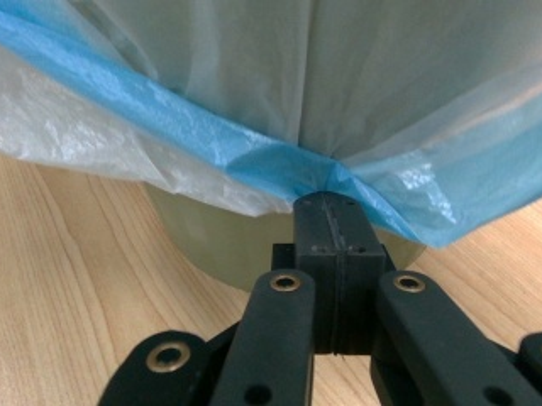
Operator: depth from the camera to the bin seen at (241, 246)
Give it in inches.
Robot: About 5.6 inches from the camera.
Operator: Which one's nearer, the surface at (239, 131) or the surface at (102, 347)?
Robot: I'd say the surface at (239, 131).
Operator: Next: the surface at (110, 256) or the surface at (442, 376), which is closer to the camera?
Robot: The surface at (442, 376) is nearer the lens.
